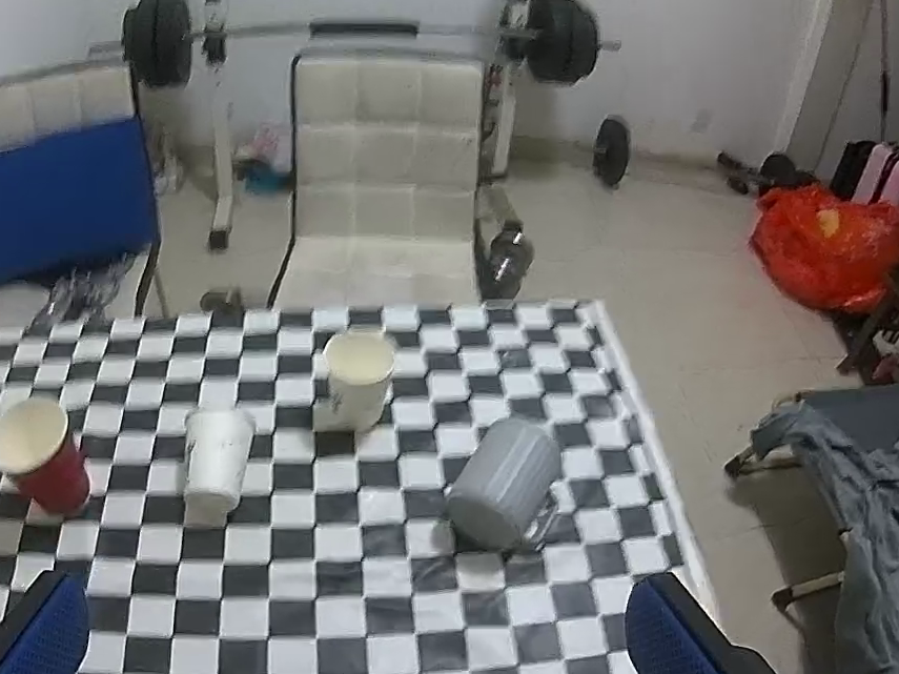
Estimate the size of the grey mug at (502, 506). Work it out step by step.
Actual span ≈ 13.4 cm
Endpoints: (501, 555), (505, 418)
Apparent span = √((505 - 501)² + (555 - 418)²) = 137 px
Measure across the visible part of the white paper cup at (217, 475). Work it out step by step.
Actual span ≈ 11.8 cm
Endpoints: (215, 524), (221, 409)
Apparent span = √((221 - 215)² + (524 - 409)²) = 115 px
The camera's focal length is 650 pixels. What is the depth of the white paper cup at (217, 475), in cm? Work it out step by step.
Depth = focal length × actual span / apparent span = 650 × 11.8 / 115 = 66.7 cm
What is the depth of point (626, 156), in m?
2.404
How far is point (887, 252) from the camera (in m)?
1.714
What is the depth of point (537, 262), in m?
2.119
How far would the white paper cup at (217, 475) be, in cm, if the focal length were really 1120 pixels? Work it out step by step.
Depth = focal length × actual span / apparent span = 1120 × 11.8 / 115 = 114.9 cm
